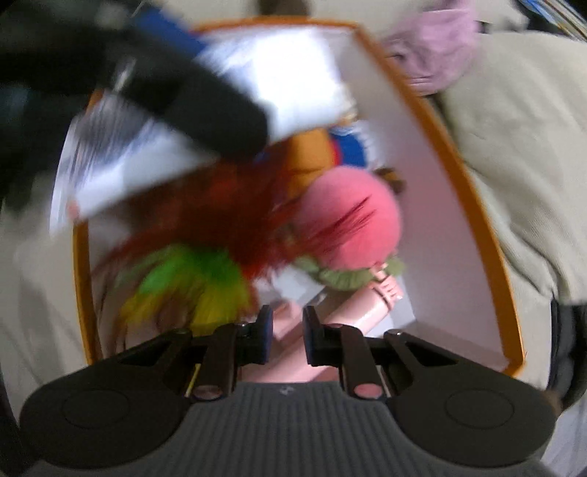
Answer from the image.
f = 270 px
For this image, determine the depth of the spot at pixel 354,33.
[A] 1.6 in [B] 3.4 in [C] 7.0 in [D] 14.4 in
[C]
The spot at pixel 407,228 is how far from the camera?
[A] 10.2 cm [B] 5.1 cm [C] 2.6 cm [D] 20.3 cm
[D]
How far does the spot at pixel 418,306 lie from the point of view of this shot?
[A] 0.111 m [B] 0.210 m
[B]
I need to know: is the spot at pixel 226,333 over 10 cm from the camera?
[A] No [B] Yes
[A]
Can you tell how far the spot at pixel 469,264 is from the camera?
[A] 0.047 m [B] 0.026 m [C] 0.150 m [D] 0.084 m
[C]
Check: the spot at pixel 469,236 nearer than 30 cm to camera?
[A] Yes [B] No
[A]
